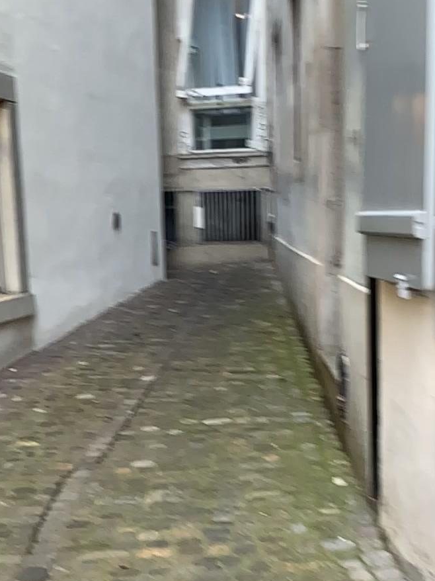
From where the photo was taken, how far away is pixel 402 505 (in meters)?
3.46

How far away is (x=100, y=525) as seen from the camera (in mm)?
3909

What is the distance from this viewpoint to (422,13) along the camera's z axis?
9.73ft

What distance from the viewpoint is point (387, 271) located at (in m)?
3.21

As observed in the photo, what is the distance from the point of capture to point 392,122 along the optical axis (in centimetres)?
313

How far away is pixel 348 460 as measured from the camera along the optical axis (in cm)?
440
